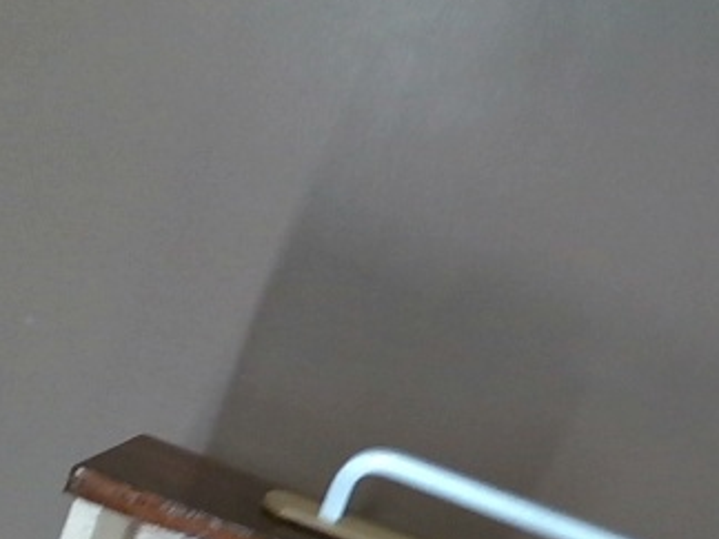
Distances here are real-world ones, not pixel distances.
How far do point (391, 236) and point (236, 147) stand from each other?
0.090m

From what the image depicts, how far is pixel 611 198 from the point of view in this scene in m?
0.442

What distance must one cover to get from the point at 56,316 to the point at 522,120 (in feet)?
0.858

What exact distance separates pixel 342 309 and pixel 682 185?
0.617ft

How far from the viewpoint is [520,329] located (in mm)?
449

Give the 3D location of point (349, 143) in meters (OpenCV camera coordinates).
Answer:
(-0.004, -0.063, 0.451)

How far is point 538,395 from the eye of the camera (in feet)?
1.474

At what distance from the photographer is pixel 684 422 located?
444 millimetres

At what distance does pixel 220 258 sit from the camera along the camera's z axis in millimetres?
458

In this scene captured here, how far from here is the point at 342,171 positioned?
45.2cm

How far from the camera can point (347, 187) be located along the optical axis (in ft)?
1.483

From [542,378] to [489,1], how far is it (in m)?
0.194

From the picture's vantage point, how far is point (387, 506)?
0.457 m

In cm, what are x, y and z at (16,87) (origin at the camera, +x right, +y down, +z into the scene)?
(-17.0, -8.9, 46.2)

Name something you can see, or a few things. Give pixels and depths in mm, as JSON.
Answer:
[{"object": "handle", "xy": [544, 524], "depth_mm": 305}]
